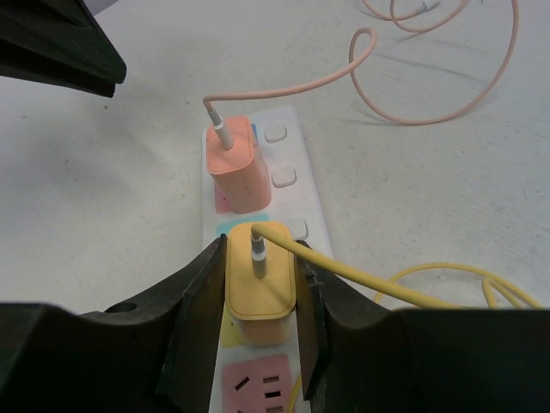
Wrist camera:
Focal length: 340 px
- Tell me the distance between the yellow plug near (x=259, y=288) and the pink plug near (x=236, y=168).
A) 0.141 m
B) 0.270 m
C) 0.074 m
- C
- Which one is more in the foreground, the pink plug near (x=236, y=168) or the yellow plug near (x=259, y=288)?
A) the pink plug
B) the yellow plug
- B
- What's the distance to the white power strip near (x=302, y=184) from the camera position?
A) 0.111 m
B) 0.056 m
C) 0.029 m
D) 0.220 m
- D
